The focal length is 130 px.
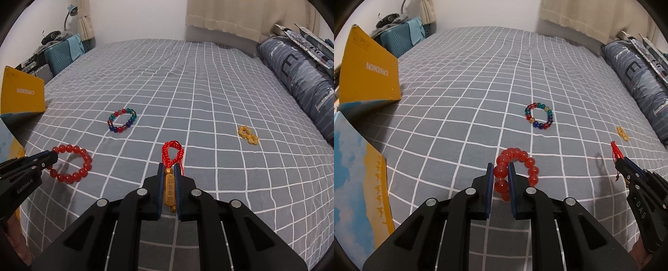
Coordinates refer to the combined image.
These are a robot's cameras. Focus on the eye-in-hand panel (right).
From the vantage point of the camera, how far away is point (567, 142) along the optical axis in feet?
0.660

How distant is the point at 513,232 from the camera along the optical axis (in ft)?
0.382

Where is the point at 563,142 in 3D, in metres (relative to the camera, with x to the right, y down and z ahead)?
(0.110, 0.009, 0.202)

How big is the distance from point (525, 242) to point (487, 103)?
0.239 m

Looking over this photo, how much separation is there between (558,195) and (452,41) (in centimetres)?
85.5

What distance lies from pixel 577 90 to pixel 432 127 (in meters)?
0.403

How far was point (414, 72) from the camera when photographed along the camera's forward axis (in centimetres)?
35.1

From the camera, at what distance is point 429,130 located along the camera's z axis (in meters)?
0.194

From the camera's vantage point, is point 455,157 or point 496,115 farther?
point 496,115

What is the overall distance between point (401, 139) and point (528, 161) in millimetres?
210

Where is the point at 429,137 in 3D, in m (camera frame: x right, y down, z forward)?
(-0.113, 0.000, 0.186)

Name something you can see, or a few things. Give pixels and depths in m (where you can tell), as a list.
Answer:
- red bead bracelet [518, 155]
- bed [479, 83]: 0.297 m

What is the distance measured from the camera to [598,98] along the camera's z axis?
331 millimetres

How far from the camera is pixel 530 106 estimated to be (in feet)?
0.810

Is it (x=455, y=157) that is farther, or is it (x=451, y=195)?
(x=455, y=157)

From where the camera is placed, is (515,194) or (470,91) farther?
(470,91)

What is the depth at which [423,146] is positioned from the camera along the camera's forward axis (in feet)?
0.569

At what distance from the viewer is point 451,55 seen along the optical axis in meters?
0.453
